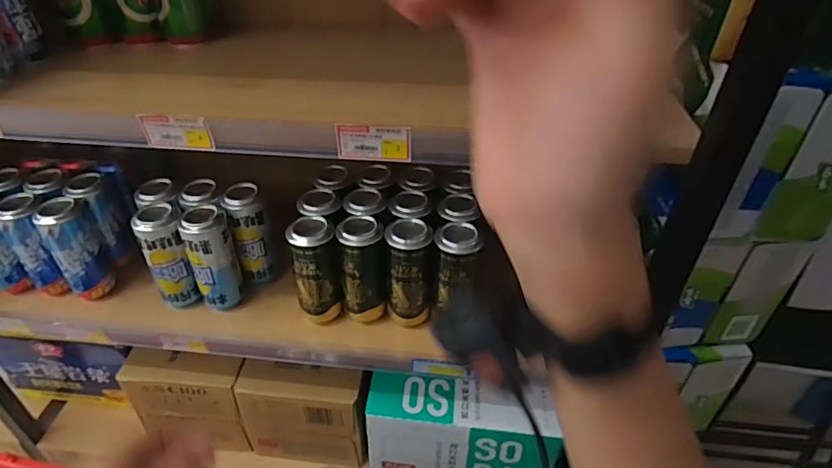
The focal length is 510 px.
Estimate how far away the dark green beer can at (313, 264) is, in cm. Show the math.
Edge pixels: (307, 216), (321, 325)
True size ≈ 15.5 cm
Size in pixels = √((321 − 307)² + (325 − 216)²) = 110 px
Depth = focal length × true size / size in pixels = 510 × 15.5 / 110 = 71.9 cm
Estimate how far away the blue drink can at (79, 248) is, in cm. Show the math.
Edge pixels: (51, 198), (98, 300)
True size ≈ 16.8 cm
Size in pixels = √((98 − 51)² + (300 − 198)²) = 112 px
Depth = focal length × true size / size in pixels = 510 × 16.8 / 112 = 76.5 cm
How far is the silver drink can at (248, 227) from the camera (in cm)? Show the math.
Edge pixels: (235, 183), (269, 283)
True size ≈ 16.1 cm
Size in pixels = √((269 − 235)² + (283 − 183)²) = 106 px
Depth = focal length × true size / size in pixels = 510 × 16.1 / 106 = 77.5 cm
